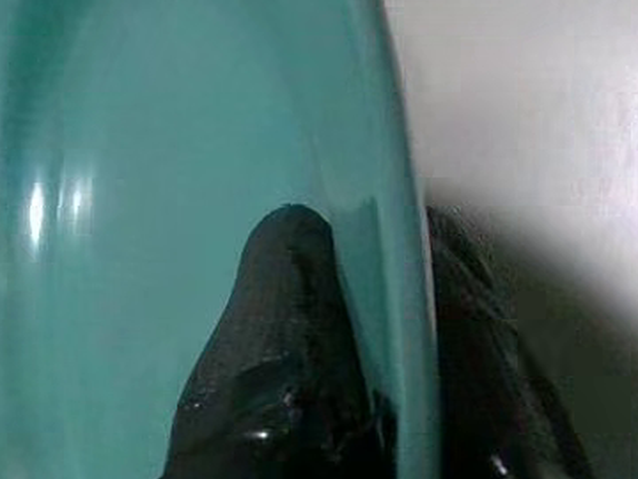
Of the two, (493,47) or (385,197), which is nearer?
(385,197)

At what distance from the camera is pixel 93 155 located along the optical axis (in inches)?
7.18

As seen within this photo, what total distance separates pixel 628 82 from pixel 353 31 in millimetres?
104

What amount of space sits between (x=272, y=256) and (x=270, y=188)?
3.5 cm

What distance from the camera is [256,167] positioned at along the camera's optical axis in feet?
0.376

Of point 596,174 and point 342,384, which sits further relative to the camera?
point 596,174

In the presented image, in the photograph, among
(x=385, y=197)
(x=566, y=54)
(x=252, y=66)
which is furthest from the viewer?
(x=566, y=54)

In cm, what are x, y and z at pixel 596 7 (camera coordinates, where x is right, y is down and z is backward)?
(6.1, -5.1, -15.6)

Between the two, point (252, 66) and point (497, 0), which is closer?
point (252, 66)

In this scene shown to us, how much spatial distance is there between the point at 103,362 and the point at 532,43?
126 millimetres

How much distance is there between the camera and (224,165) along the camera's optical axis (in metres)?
0.123

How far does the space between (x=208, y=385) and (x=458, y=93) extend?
126 millimetres

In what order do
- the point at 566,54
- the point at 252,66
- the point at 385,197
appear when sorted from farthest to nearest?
the point at 566,54 → the point at 252,66 → the point at 385,197

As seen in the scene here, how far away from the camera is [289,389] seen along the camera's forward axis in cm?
6.3

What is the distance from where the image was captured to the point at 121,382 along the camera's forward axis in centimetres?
16.6

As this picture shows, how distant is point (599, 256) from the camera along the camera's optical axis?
5.47 inches

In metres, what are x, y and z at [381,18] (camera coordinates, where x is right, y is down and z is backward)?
(0.005, -0.019, -0.060)

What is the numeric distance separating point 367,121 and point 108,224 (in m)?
0.127

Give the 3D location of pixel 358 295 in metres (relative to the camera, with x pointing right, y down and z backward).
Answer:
(0.004, 0.005, -0.071)

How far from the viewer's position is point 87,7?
0.547 ft

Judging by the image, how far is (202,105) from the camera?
0.128 metres

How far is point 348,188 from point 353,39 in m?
0.016

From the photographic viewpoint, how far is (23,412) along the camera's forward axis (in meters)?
0.199
